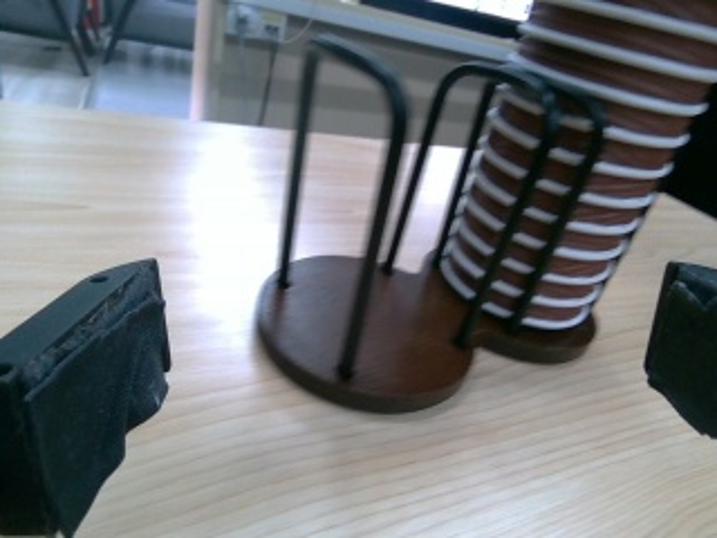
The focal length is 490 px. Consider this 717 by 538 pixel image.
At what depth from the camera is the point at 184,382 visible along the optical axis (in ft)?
0.629

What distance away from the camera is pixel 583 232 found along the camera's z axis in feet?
0.731

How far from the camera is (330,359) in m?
0.205

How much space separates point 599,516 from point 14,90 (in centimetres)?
294.4

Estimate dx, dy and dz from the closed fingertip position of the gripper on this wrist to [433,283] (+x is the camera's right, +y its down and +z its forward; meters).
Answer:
(0.033, 0.001, 0.162)

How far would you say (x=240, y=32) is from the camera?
139.9 centimetres

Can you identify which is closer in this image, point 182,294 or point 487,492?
point 487,492

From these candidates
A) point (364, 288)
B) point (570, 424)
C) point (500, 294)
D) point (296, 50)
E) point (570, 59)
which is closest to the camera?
point (364, 288)

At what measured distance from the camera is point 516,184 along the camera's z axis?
23.0 cm

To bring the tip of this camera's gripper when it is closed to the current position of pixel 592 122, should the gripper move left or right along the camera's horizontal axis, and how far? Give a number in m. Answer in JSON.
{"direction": "right", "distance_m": 0.084}

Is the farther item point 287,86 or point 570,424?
point 287,86

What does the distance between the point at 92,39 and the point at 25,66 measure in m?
0.519

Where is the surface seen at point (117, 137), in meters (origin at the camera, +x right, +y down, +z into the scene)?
(-0.195, -0.106, 0.391)

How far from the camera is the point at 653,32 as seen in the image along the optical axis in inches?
7.14

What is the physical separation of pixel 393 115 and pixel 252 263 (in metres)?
0.155

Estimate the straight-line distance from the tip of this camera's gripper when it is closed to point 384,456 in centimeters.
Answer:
9.4

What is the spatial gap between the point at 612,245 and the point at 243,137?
343 millimetres

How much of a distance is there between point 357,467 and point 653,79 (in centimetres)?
18.6

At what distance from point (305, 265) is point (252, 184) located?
0.442 ft

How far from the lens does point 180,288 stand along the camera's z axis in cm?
24.3

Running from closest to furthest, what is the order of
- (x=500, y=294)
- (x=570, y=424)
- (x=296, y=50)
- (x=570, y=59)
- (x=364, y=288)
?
(x=364, y=288) < (x=570, y=59) < (x=570, y=424) < (x=500, y=294) < (x=296, y=50)

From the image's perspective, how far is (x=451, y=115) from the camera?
1820 mm

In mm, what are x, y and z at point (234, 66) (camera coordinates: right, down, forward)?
(-371, -605, 1446)

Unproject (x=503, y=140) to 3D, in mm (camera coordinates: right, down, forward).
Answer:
(69, -62, 233)

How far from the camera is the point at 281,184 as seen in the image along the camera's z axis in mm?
383

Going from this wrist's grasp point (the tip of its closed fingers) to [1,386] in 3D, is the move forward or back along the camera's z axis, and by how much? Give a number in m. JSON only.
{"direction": "back", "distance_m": 0.058}

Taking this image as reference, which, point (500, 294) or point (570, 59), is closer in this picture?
point (570, 59)
